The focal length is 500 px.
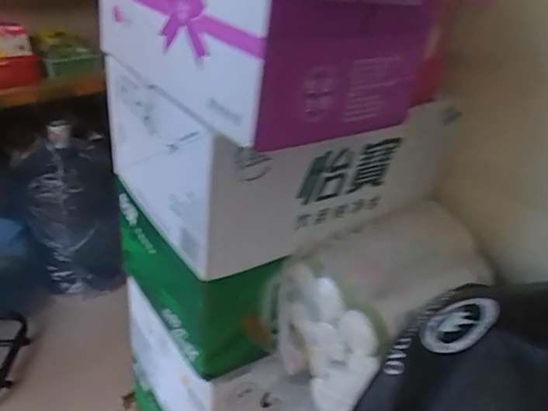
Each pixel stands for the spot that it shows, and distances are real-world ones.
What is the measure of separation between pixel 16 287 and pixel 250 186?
1.179 m

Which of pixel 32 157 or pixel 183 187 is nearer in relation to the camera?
pixel 183 187

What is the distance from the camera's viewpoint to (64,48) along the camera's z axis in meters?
1.587

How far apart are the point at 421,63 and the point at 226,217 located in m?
0.270

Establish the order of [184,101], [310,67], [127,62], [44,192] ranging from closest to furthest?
[310,67] < [184,101] < [127,62] < [44,192]

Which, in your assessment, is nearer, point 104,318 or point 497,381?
point 497,381

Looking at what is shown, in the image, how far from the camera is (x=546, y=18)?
76.4 cm

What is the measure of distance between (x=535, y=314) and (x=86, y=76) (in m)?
1.487

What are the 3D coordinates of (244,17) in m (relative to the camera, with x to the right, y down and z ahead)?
(-0.023, -0.144, 0.383)

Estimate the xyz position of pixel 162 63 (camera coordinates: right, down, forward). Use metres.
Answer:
(-0.113, -0.144, 0.509)

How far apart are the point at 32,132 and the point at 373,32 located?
1689 mm

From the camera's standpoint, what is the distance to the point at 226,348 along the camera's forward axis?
603 millimetres

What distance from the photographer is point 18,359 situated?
4.160 feet

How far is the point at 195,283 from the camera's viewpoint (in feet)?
1.853

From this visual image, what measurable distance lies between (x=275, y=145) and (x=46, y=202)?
1.096 meters

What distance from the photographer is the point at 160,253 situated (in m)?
0.624

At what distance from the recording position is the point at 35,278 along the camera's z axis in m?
1.451

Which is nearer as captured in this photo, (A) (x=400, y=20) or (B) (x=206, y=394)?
(A) (x=400, y=20)

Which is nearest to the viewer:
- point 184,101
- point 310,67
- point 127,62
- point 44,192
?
point 310,67

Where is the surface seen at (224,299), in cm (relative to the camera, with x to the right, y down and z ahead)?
(-5.6, 10.8, 57.3)

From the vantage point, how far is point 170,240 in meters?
0.585

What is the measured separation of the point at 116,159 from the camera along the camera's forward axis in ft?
2.260

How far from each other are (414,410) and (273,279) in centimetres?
20.8
